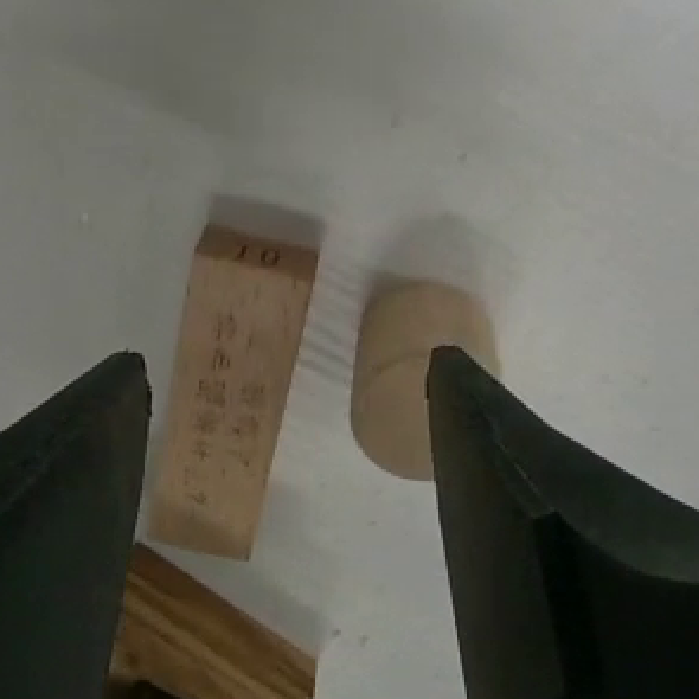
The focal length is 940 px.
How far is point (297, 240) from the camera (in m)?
0.196
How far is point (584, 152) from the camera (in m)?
0.183
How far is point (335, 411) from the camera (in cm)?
21.3
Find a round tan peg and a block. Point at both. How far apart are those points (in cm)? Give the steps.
Round tan peg: pixel (413, 318), depth ~ 18.8 cm
Block: pixel (249, 283), depth ~ 18.6 cm
Gap in the image plane ~ 3.3 cm
Depth gap = 18.8 - 18.6 = 0.2 cm
Straight-line distance = sqrt(gap in the image plane**2 + depth gap**2) = sqrt(3.3**2 + 0.2**2) = 3.3 cm
